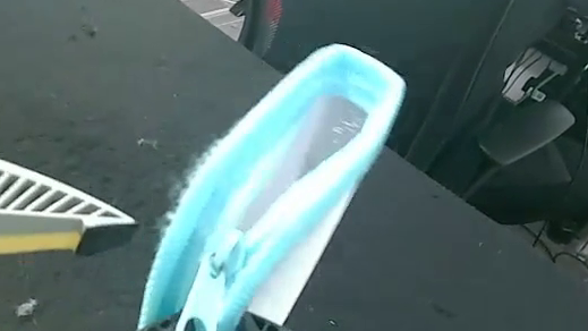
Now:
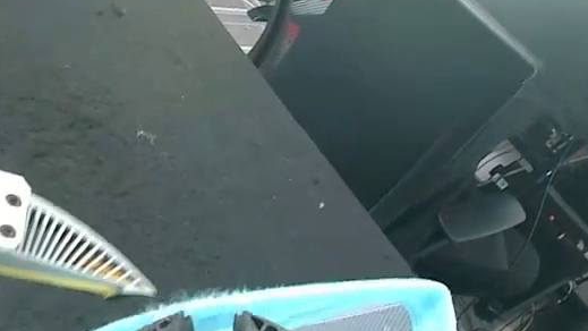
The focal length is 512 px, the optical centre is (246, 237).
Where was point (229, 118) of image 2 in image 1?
[228, 102]
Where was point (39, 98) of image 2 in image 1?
[33, 134]
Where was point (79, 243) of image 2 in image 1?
moved
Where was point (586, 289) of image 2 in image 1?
out of view
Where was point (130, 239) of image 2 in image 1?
hidden
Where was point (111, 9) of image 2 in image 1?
[84, 32]
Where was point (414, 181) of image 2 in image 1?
[441, 114]
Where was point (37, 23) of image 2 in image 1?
[16, 65]
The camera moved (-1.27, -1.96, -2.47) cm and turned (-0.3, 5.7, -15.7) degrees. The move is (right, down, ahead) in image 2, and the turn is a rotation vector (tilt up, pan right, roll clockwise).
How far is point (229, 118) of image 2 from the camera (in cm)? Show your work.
Match in image 1: (228, 102)
Lens distortion: small
With the camera's turn undone = (228, 102) rotated by (0.3, -5.7, 15.7) degrees = (215, 92)
Parallax in y = 92 - 118 = -26 px
Pixels from centre = 92 - 237 = -145 px
Depth = (focal length · move down - pixels from centre · move ahead) / parallax = (512 · (-1.96) - (-145) · (-2.47)) / (-26) = (-1003.52 - 358.15) / (-26) = -1361.67 / (-26) = 52.4 cm
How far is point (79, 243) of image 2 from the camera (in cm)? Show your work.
Match in image 1: it moved, so can't triangulate
Depth ≈ 19.0 cm
